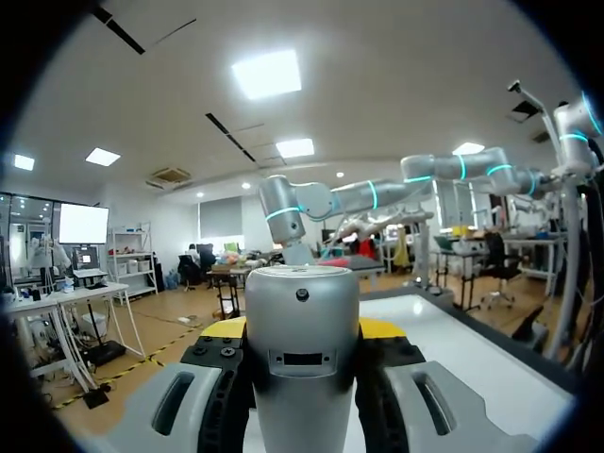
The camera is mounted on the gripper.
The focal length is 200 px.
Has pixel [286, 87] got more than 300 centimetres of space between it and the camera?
No
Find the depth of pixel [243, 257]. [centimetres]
249.5 centimetres
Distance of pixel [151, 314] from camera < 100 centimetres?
No
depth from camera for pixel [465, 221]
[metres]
3.837 metres
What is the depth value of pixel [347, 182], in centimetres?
519.0 centimetres
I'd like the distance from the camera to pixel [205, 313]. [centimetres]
263.8 centimetres
